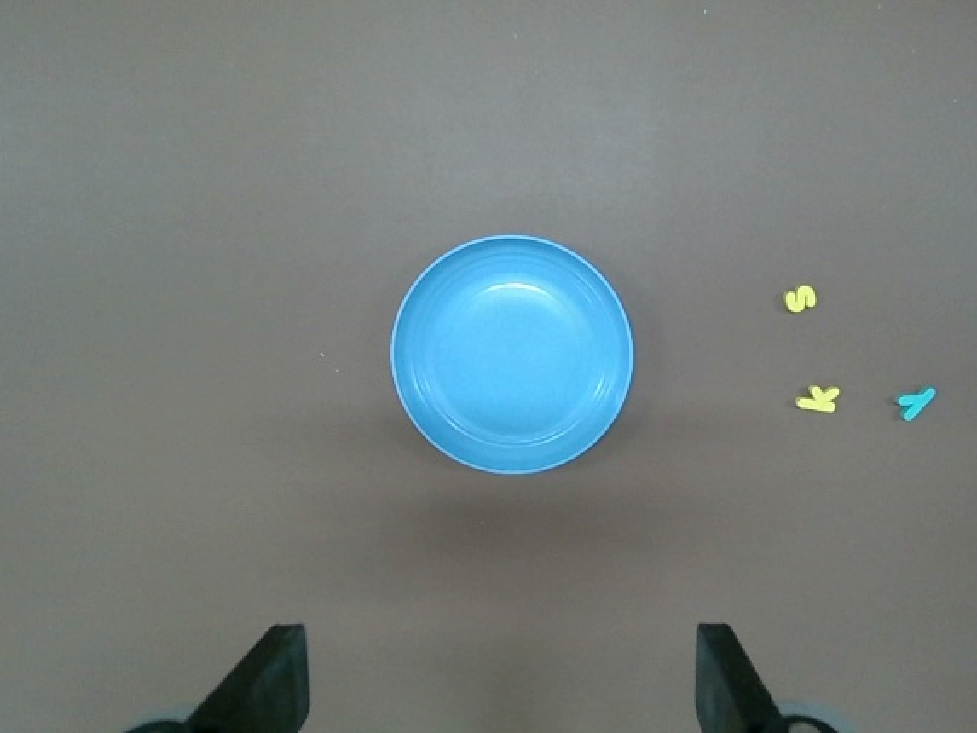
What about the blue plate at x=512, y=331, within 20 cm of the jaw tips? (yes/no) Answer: No.
